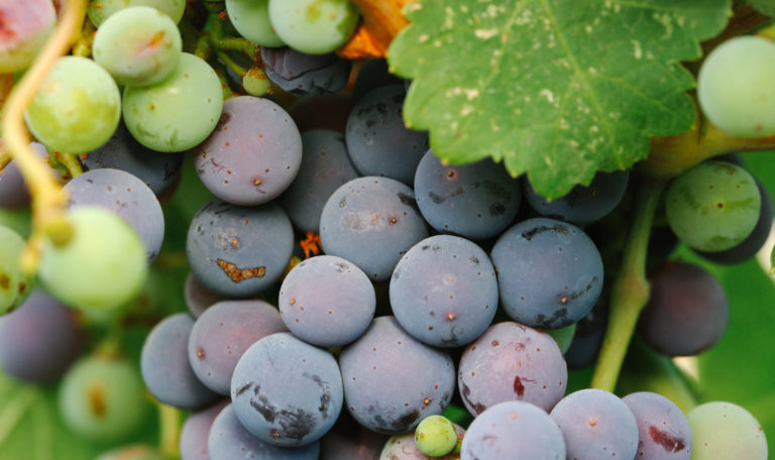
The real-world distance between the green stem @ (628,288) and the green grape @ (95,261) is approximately 84 millimeters.
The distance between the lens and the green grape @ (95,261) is 108 millimeters.
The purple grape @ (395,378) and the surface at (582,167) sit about 36 millimeters from each other.
